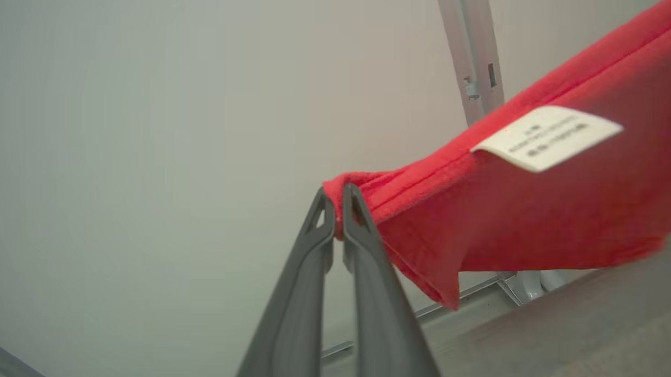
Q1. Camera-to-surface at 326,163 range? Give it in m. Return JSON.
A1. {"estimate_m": 0.392}

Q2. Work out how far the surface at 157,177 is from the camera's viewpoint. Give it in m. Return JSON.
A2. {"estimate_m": 0.373}

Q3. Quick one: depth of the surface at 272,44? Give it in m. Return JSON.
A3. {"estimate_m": 0.331}

